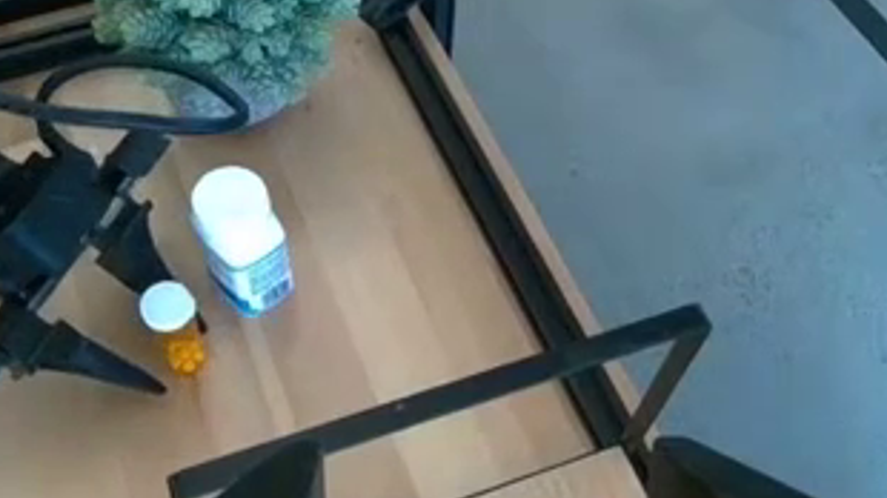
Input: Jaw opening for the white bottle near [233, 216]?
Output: 4.1 cm.
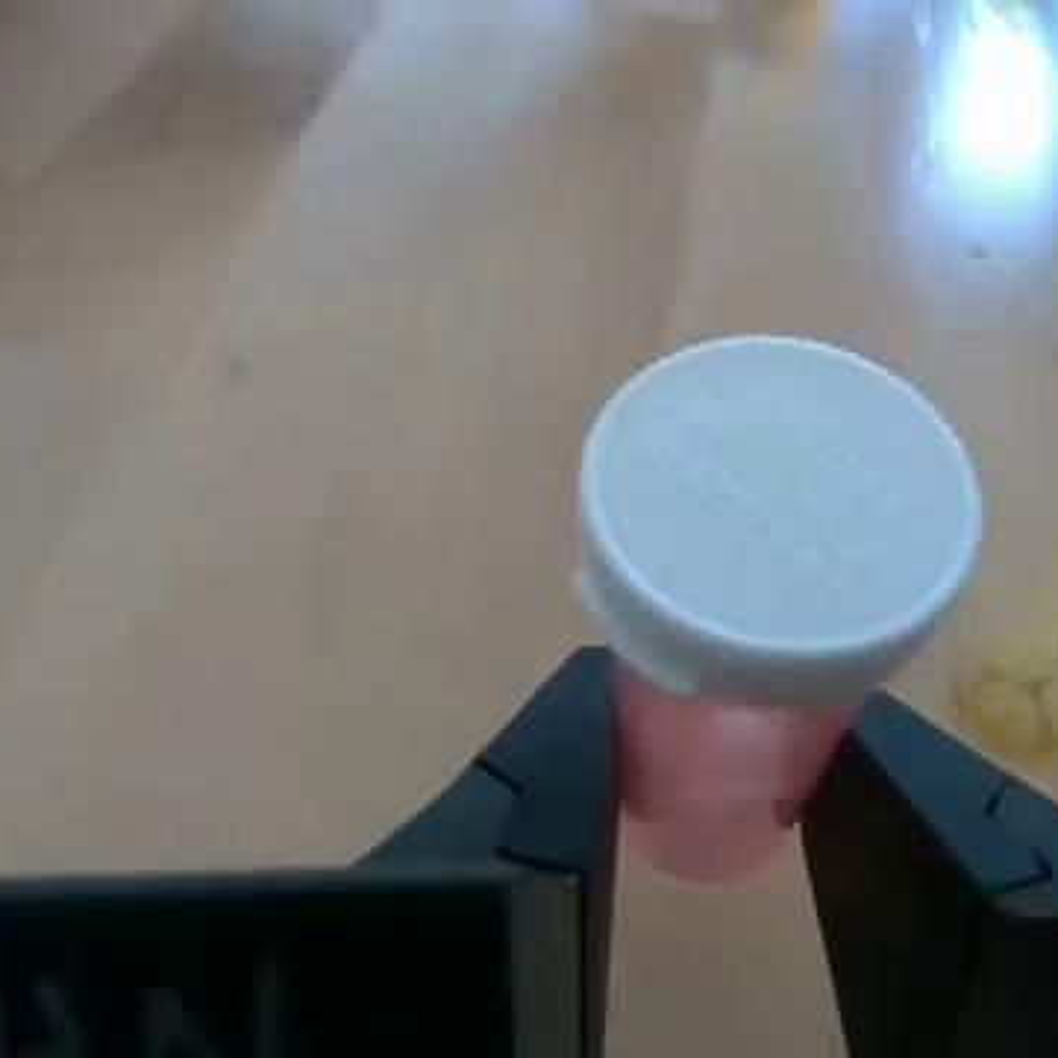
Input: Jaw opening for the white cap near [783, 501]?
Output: 2.9 cm.
